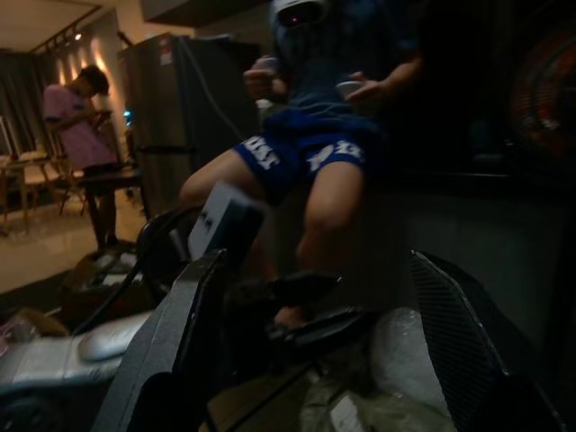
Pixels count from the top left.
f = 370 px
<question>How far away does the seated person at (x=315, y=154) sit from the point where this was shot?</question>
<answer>The seated person at (x=315, y=154) sits about 92.3 cm away.</answer>
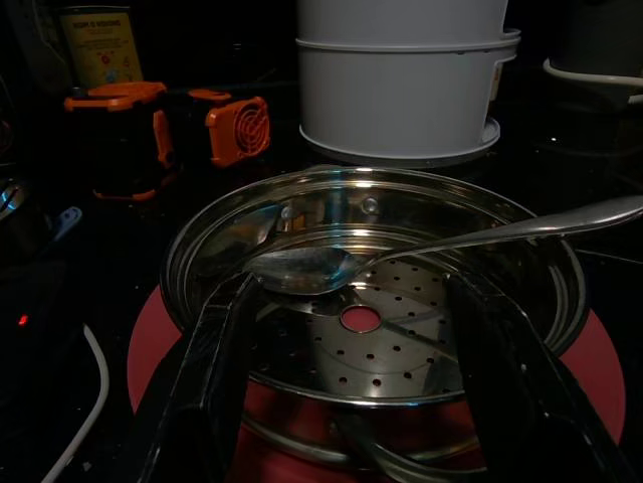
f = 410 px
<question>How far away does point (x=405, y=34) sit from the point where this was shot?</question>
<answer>Point (x=405, y=34) sits about 34.7 cm away.</answer>
